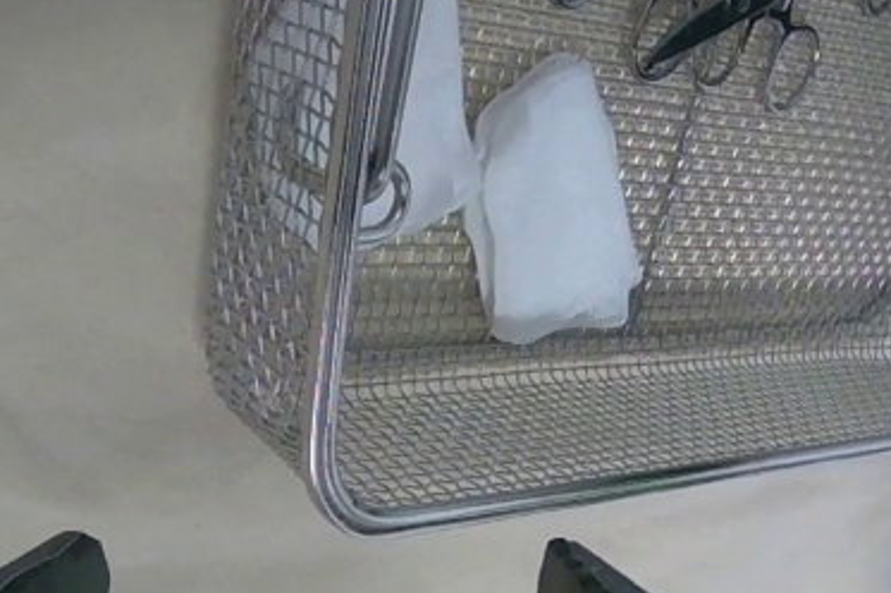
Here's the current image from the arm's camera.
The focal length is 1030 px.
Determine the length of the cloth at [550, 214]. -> approx. 7.4 cm
